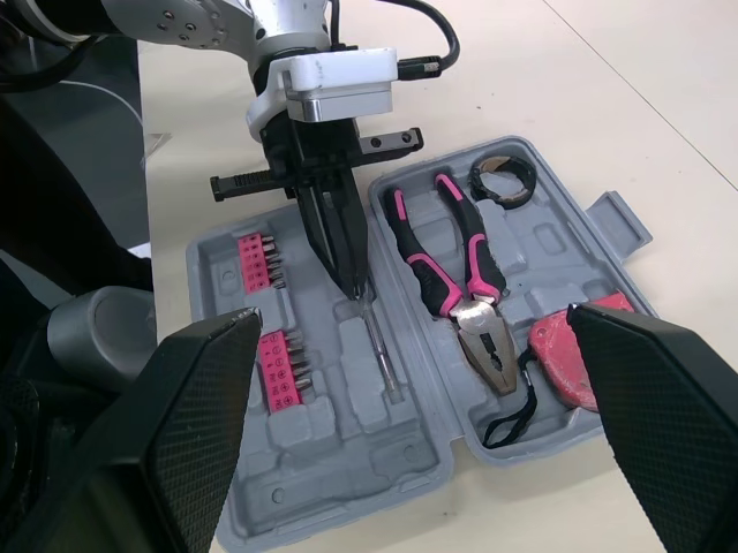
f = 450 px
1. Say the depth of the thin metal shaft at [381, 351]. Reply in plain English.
Looking through the camera, the thin metal shaft at [381, 351] is about 253 millimeters away.
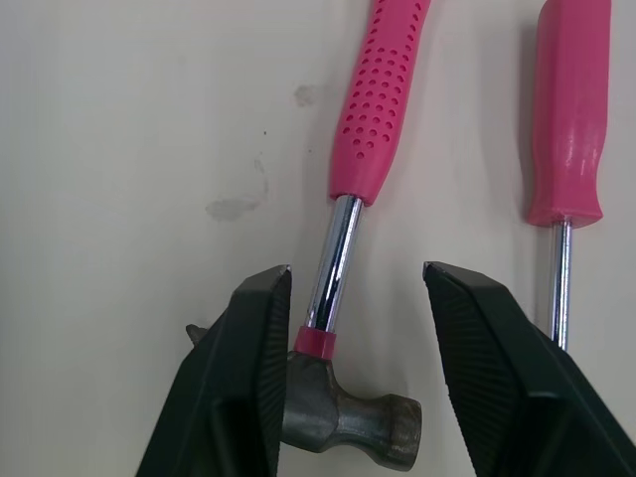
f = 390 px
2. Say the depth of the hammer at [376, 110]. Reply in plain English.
Looking through the camera, the hammer at [376, 110] is about 128 millimeters away.
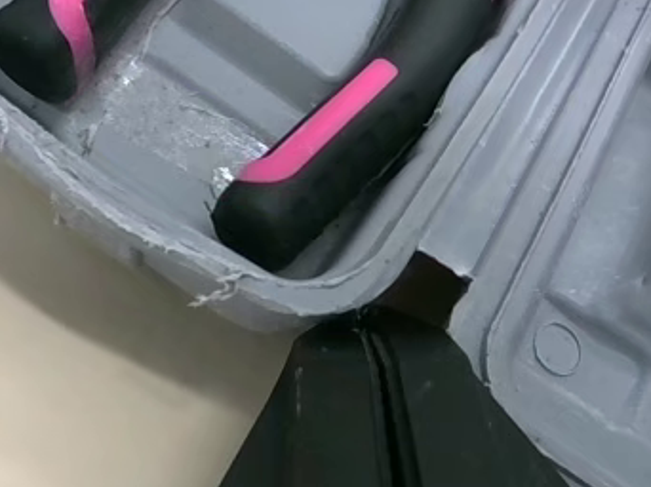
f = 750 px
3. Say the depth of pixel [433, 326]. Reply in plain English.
Looking through the camera, pixel [433, 326] is about 82 millimeters away.
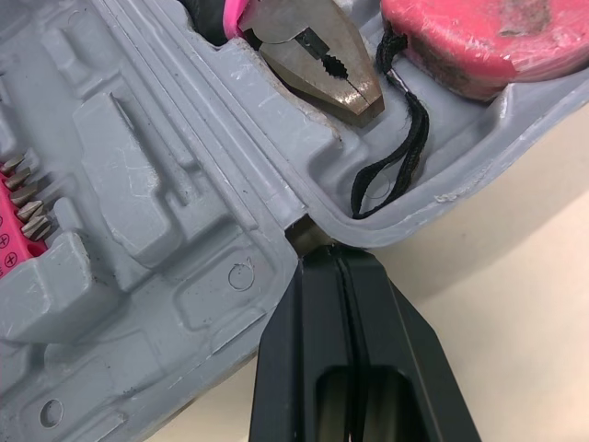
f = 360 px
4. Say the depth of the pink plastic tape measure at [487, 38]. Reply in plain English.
Looking through the camera, the pink plastic tape measure at [487, 38] is about 90 millimeters away.
